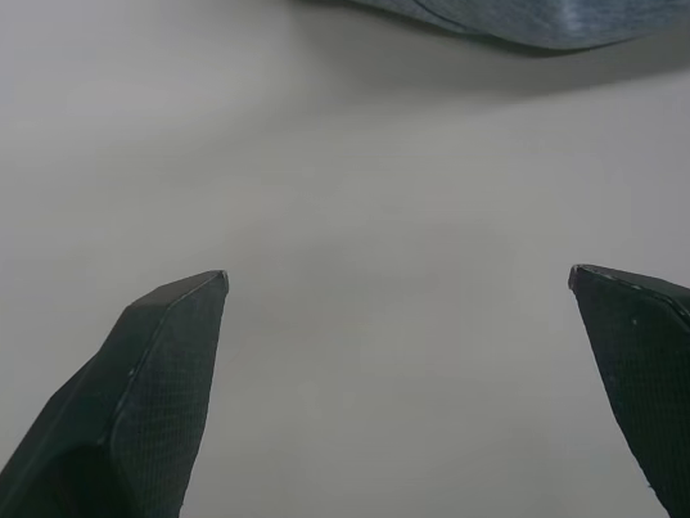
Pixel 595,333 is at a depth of 3.7 inches.
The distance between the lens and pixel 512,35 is 7.0 inches.
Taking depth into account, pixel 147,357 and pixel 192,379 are 0.7 inches apart.
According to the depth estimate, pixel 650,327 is 3.0 inches from the camera.
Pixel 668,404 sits 2.8 inches from the camera.
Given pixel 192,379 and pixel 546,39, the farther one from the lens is pixel 546,39.
